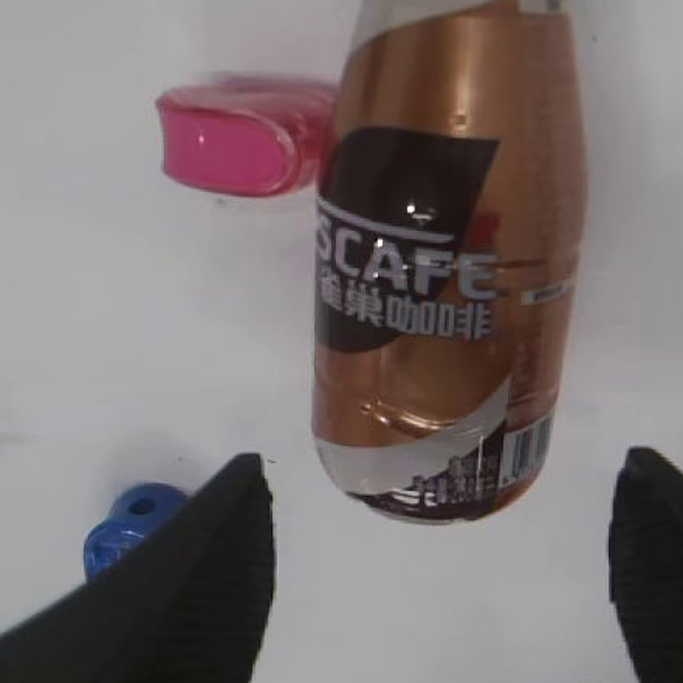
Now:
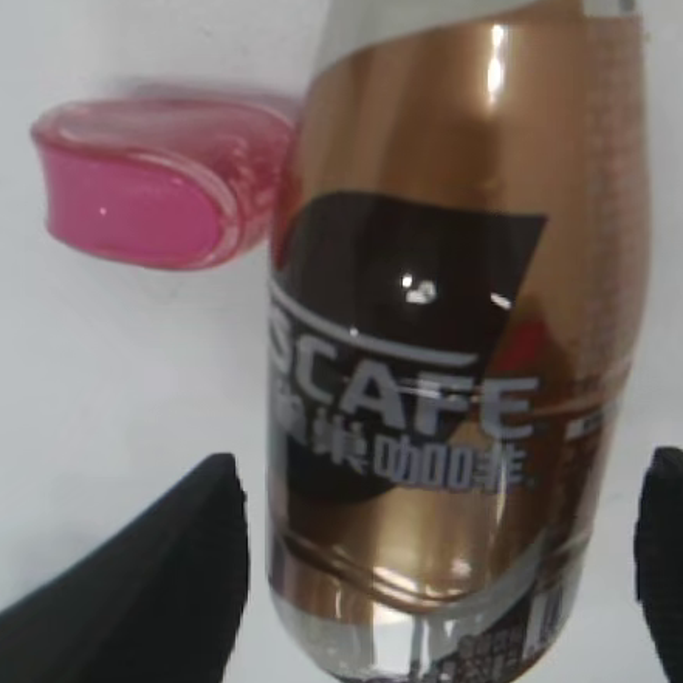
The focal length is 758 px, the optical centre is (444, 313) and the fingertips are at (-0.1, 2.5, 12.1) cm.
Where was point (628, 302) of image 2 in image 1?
[565, 208]
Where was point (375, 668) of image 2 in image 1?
[387, 483]
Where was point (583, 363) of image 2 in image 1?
[531, 248]
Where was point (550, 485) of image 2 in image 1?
[513, 341]
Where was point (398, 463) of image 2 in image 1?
[403, 317]
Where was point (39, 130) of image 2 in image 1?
[161, 101]
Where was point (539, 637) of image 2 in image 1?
[512, 470]
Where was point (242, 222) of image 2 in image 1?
[299, 163]
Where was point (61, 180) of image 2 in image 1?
[175, 132]
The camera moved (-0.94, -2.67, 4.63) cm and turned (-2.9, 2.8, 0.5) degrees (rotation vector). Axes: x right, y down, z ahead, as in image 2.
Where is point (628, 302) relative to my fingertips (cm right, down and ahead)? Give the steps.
Match in image 1: (565, 208)
Lens distortion: small
Corrected for the turn = (565, 208) rotated by (2.9, -2.8, -0.5) degrees = (527, 169)
Parallax in y = 169 - 302 = -133 px
Pixels from centre = 169 - 313 = -144 px
Depth = (focal length * move down - pixels from centre * move ahead) / parallax = (758 * (-2.67) - (-144) * 4.63) / (-133) = (-2023.86 - (-666.72)) / (-133) = -1357.14 / (-133) = 10.2 cm
Right of the camera = (x - centre x) * depth / focal length = (628 - 444) * 10.2 / 758 = 2.5 cm
Down from the camera = (y - centre y) * depth / focal length = (302 - 313) * 10.2 / 758 = -0.1 cm
From the fingertips = (right, down, depth) - fingertips = (2.5, -0.1, 10.2) - (-0.1, 2.5, 12.1) = (2.6, -2.6, -1.9) cm
Between the fingers? no
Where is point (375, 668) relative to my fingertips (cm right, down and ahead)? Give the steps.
Match in image 1: (387, 483)
Lens distortion: small
Corrected for the turn = (387, 483) rotated by (2.9, -2.8, -0.5) degrees = (352, 444)
Parallax in y = 444 - 668 = -224 px
Pixels from centre = 444 - 313 = 131 px
Depth = (focal length * move down - pixels from centre * move ahead) / parallax = (758 * (-2.67) - 131 * 4.63) / (-224) = (-2023.86 - 606.53) / (-224) = -2630.39 / (-224) = 11.7 cm
Right of the camera = (x - centre x) * depth / focal length = (375 - 444) * 11.7 / 758 = -1.1 cm
Down from the camera = (y - centre y) * depth / focal length = (668 - 313) * 11.7 / 758 = 5.5 cm
From the fingertips = (right, down, depth) - fingertips = (-1.1, 5.5, 11.7) - (-0.1, 2.5, 12.1) = (-1.0, 3.0, -0.4) cm
Between the fingers? no
